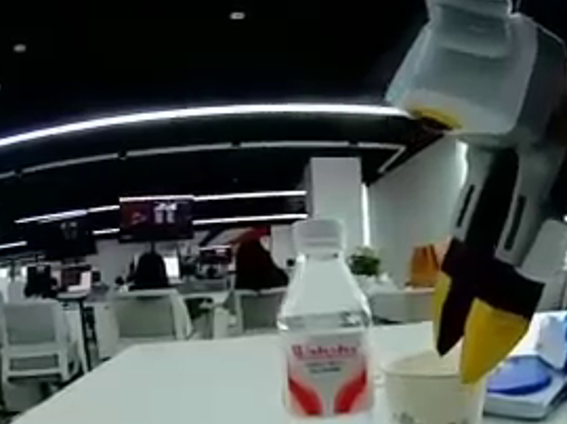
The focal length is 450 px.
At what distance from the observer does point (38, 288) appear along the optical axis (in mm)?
3058

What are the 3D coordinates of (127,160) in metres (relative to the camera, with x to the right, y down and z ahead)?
(-2.079, -0.757, 5.709)

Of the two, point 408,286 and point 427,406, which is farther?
point 408,286

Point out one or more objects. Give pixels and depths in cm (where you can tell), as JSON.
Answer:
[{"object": "cup", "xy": [433, 420], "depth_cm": 23.1}, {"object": "water bottle", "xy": [328, 389]}]

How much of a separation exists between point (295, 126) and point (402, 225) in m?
1.84

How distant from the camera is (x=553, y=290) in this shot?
235.0 cm

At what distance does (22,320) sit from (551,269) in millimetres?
3234

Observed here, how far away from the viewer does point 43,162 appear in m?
5.12

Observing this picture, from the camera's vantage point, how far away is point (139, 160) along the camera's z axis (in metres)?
5.73

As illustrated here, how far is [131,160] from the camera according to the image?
571.3 centimetres

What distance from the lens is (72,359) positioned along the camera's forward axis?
297.4 centimetres

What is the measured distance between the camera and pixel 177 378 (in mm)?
663

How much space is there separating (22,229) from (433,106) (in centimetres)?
625.6

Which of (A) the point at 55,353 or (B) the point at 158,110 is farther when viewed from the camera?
(B) the point at 158,110

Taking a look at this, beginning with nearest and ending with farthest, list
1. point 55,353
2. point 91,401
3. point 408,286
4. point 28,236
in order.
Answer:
1. point 91,401
2. point 55,353
3. point 408,286
4. point 28,236

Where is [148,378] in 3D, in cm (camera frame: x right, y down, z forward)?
(-22.9, 26.0, 67.1)

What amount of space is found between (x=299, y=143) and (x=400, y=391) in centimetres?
535.5

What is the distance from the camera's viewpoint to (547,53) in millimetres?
184
